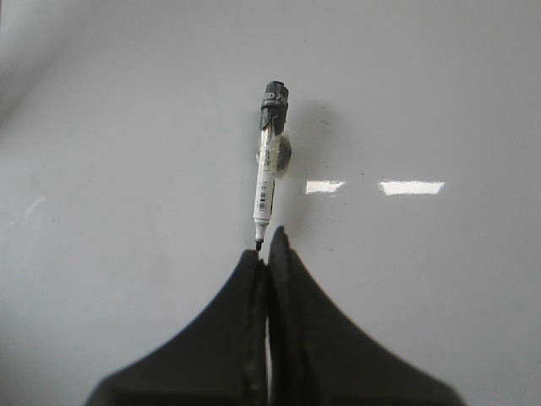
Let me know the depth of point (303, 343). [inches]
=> About 2.9 in.
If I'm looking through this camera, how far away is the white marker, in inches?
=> About 12.6 in.
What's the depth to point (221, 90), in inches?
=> About 14.2 in.
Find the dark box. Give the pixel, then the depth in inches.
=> Not in this picture.
